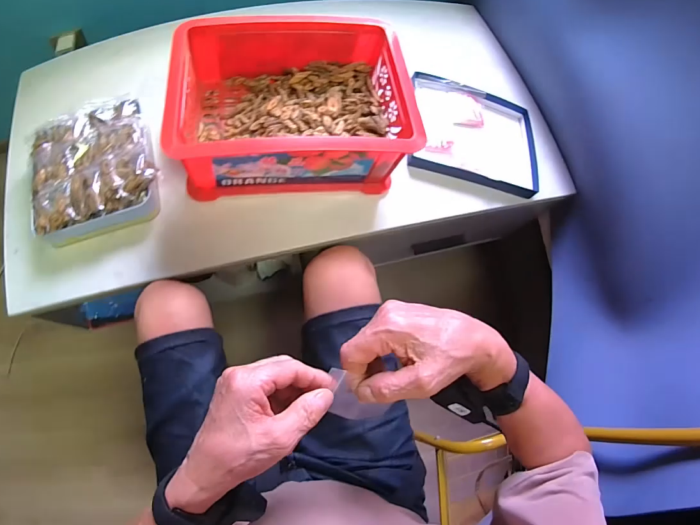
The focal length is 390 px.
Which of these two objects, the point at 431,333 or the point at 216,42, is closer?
the point at 431,333

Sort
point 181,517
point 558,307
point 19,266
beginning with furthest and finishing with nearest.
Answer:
point 558,307, point 19,266, point 181,517

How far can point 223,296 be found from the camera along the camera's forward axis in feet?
2.430

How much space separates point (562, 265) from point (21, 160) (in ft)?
3.045

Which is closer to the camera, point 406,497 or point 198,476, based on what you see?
point 198,476

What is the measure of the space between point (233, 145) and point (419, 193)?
0.272 metres

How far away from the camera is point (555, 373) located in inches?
24.68

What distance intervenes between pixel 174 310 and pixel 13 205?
0.327m

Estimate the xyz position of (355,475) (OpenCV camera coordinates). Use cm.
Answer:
(1.4, 26.4, 43.8)

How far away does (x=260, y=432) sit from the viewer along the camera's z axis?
0.799 ft

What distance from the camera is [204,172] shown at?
0.463 meters

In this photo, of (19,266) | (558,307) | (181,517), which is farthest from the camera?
(558,307)

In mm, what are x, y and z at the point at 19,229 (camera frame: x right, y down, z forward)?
(-471, -56, 416)

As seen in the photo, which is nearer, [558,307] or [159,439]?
[159,439]

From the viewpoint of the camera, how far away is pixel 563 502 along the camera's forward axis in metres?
0.256

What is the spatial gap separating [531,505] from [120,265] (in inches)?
21.35

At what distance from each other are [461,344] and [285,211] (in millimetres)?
302

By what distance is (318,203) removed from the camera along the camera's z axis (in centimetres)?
51.4

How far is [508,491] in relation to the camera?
0.313 meters

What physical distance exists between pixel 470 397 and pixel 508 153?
423 millimetres

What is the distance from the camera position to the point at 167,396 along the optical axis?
408mm

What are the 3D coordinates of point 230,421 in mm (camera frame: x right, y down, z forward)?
(-81, 110, 247)

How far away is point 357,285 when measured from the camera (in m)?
0.478
